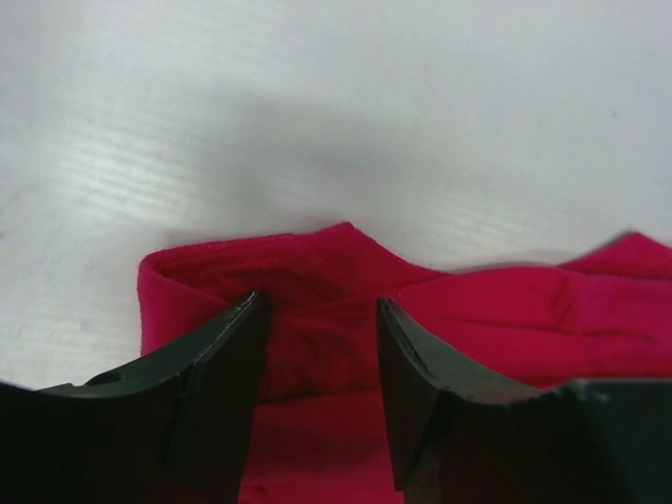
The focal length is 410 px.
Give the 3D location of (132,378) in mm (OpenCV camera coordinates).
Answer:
(-37, 22, 74)

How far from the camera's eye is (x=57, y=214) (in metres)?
0.133

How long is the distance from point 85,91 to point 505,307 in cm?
17.2

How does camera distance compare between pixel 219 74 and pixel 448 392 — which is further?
pixel 219 74

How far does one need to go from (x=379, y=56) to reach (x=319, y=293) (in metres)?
0.088

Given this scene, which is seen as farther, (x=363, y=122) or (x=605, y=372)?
(x=605, y=372)

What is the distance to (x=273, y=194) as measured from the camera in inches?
5.83

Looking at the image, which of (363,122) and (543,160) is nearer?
(363,122)

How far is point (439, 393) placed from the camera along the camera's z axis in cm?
6.4

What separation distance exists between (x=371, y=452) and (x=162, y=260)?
4.11 inches

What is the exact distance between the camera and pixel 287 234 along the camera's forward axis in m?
0.150

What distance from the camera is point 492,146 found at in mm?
165

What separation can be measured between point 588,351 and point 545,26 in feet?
0.453

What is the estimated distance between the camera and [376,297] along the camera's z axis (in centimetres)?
15.7

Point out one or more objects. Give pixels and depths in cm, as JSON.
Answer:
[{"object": "red fabric", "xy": [471, 315], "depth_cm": 16.9}]

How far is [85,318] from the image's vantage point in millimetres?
141

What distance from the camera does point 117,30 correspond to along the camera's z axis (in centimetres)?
12.8

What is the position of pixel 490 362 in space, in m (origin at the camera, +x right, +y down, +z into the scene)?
(0.066, 0.044, 0.172)
